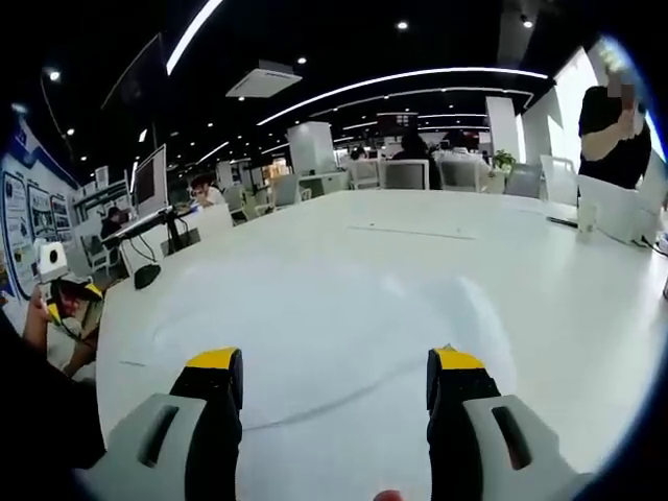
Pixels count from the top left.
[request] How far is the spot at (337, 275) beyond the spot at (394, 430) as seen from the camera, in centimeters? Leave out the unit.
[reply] 20.9
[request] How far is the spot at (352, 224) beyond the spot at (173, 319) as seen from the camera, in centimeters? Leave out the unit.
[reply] 29.4
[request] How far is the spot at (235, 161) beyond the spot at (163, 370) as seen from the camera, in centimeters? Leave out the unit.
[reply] 469.9
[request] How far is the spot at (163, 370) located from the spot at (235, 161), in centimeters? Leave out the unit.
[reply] 579.8
